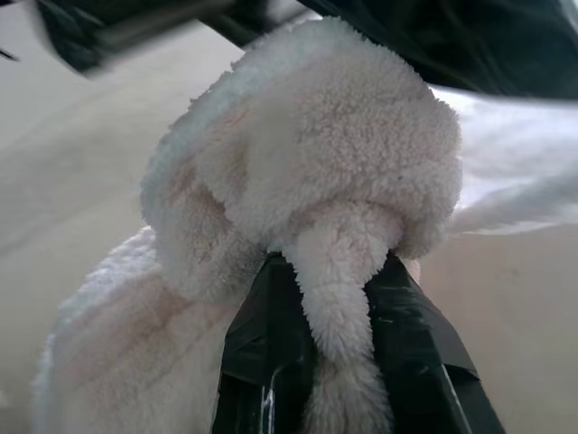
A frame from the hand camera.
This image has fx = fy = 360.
(1) Tell me the distance from the viewpoint to the towel at (312, 163). (Unit: centimetres) Return JSON.
Solution: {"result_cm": 6.4}
(2) Compute the depth of the spot at pixel (267, 279) in camera coordinates. (Unit: centimetres) Return JSON.
Solution: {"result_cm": 6.5}
(3) Tell me: the spot at pixel (504, 316) or the spot at pixel (182, 171), which is nearer the camera? Return JSON.
Solution: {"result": "spot at pixel (182, 171)"}
(4) So how far away from us is the spot at pixel (293, 44) in this picture? (Unit: centimetres) Return JSON.
Solution: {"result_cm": 7.2}
(5) Tell me how far into the scene the spot at pixel (214, 220) sits, measured from the camera. (Unit: centimetres) Return JSON.
Solution: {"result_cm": 8.1}
(6) How far away from the viewer does the spot at pixel (124, 413) sit? (Unit: centimetres) Return JSON.
Solution: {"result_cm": 8.2}
(7) distance from camera to the spot at pixel (441, 175)? (Unit: centimetres) Return JSON.
Solution: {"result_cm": 6.7}
